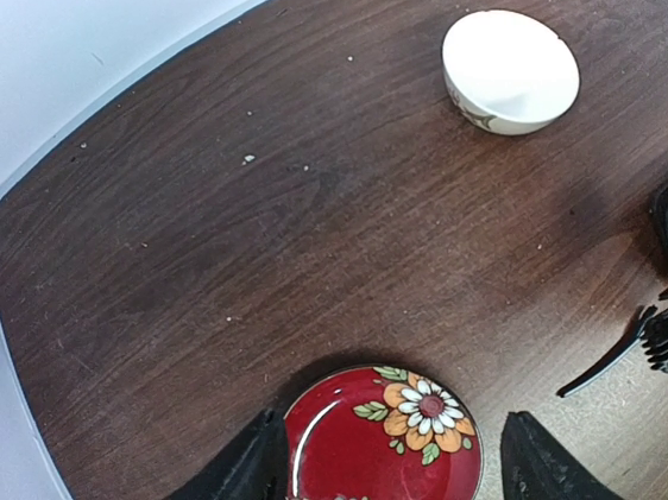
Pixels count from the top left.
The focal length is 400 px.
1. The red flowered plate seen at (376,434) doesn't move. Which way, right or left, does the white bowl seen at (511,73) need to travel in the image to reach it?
left
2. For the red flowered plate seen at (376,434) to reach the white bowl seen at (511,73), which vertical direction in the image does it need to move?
up
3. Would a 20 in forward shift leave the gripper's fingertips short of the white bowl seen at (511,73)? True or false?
false
